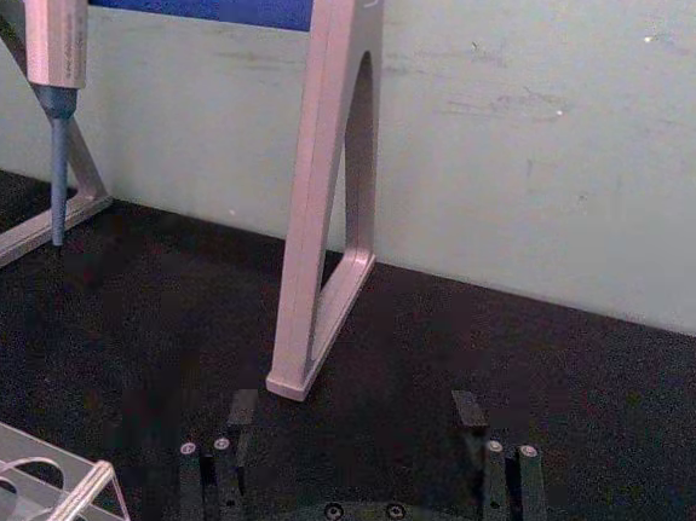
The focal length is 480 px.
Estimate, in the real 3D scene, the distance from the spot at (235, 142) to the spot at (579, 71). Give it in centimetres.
28.0
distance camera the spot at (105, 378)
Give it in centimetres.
30.0
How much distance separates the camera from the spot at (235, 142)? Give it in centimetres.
43.0
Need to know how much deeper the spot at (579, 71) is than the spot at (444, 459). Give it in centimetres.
4.6
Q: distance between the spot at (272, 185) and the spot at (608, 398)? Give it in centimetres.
31.6
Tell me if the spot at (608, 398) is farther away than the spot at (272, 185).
No
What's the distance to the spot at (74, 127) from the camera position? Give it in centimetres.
42.1
